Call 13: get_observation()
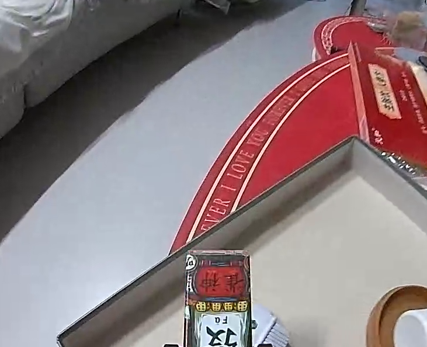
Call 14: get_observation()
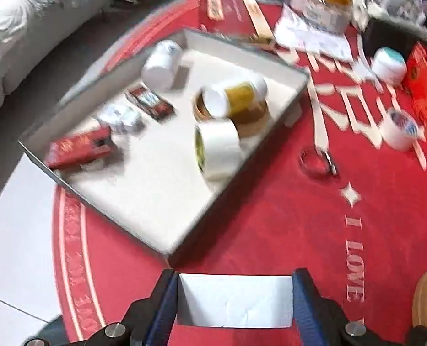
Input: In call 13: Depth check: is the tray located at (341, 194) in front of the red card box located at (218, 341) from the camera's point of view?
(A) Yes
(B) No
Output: (B) No
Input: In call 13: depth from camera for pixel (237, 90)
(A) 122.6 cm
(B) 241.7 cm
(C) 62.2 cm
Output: (A) 122.6 cm
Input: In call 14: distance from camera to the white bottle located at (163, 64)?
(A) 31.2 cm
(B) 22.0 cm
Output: (A) 31.2 cm
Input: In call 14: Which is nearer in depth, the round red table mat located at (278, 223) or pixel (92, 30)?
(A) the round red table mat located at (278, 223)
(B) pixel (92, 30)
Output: (A) the round red table mat located at (278, 223)
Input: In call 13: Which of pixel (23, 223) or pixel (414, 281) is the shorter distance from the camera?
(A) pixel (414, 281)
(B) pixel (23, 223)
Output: (A) pixel (414, 281)
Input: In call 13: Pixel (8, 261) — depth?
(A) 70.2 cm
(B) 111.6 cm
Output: (A) 70.2 cm
